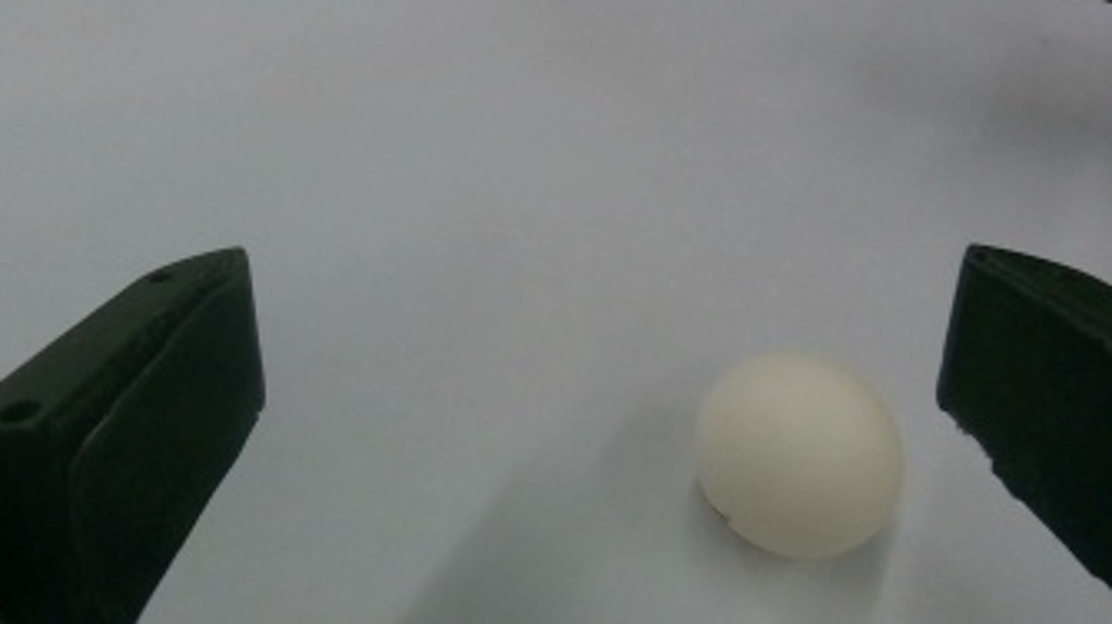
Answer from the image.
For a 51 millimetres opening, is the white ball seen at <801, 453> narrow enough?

Yes

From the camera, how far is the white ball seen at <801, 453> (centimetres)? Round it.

14 centimetres

